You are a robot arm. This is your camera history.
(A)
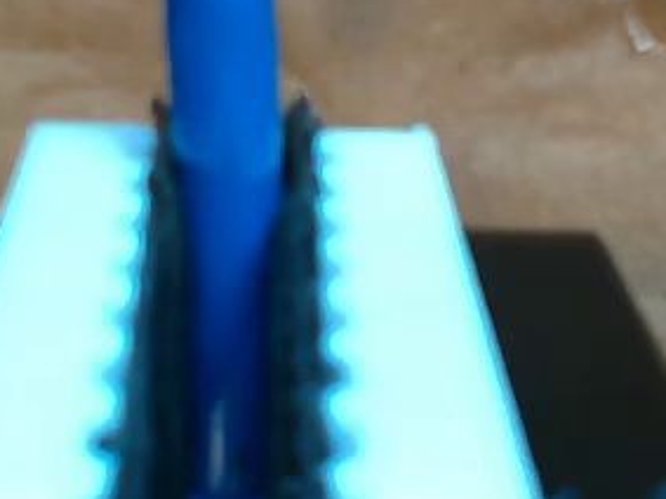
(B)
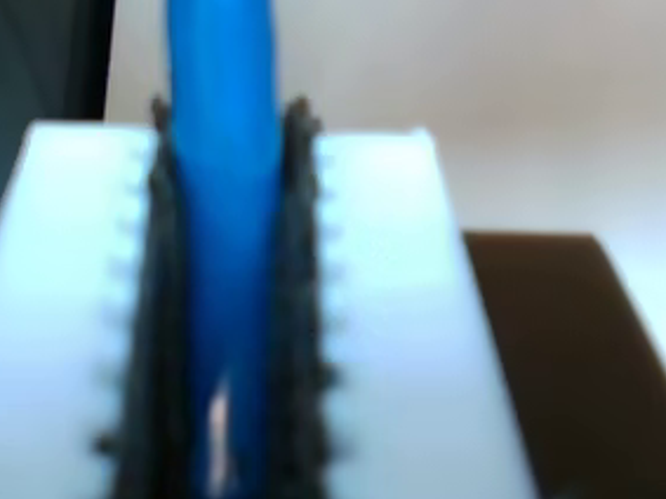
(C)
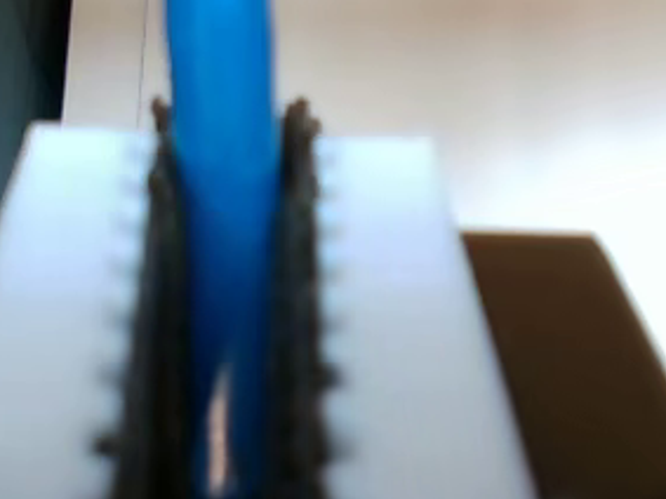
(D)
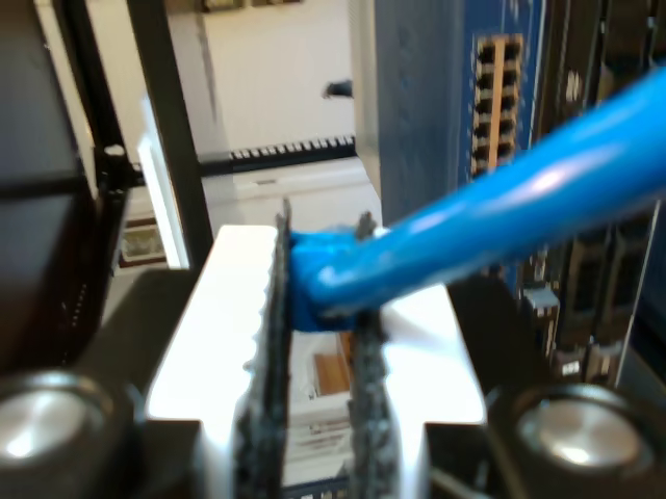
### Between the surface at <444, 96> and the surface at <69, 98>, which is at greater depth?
surface at <69, 98>

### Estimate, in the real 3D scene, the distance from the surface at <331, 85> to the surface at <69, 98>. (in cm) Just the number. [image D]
41.1

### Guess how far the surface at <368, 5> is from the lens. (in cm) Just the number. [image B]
201.7

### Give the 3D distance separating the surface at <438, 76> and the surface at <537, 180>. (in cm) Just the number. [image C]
19.0

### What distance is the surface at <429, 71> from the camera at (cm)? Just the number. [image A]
27.2

